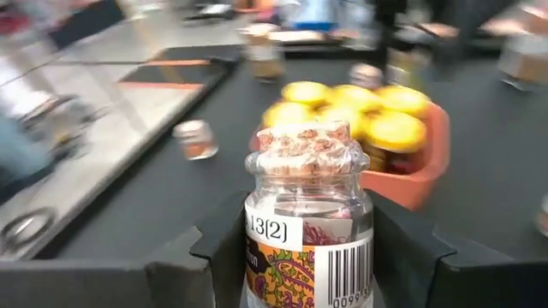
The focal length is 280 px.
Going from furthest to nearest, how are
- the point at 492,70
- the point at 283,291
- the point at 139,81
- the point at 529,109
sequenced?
the point at 139,81 > the point at 492,70 > the point at 529,109 > the point at 283,291

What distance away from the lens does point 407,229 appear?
0.229 ft

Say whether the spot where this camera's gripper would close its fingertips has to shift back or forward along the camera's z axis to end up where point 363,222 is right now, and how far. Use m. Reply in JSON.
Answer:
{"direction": "back", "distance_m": 0.033}

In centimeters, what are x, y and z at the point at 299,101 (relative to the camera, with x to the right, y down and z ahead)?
(2.9, -7.0, 34.7)

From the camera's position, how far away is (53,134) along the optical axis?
247.0 centimetres

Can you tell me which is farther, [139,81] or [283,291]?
[139,81]

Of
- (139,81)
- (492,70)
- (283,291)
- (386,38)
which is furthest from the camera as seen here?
(139,81)

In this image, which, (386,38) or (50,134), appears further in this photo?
(50,134)

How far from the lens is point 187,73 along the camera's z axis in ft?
9.866

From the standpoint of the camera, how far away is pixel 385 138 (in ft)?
0.886

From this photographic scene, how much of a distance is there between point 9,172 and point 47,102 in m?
0.992

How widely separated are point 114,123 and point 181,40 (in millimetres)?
1964

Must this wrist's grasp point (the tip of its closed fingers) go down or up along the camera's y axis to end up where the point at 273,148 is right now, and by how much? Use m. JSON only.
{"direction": "up", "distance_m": 0.022}

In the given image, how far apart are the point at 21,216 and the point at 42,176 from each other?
42.7cm

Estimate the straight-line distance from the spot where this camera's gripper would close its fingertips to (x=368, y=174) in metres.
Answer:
0.183

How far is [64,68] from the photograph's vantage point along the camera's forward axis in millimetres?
3817

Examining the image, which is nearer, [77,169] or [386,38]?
[386,38]

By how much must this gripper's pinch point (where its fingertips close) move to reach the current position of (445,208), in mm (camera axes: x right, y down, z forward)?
(191, 42, 218)

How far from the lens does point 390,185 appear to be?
0.892 ft

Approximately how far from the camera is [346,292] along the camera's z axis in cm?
7.2

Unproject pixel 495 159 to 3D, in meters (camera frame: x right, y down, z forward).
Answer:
(0.293, 0.003, 0.368)

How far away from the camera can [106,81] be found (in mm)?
3255

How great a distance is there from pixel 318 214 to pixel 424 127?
1.068 feet

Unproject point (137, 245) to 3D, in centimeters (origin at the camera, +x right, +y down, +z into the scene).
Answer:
(-18.2, 11.7, 36.1)

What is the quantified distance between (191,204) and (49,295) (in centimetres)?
37.9

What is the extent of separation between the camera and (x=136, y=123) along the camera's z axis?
7.791 feet

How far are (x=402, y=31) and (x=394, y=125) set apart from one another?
0.416m
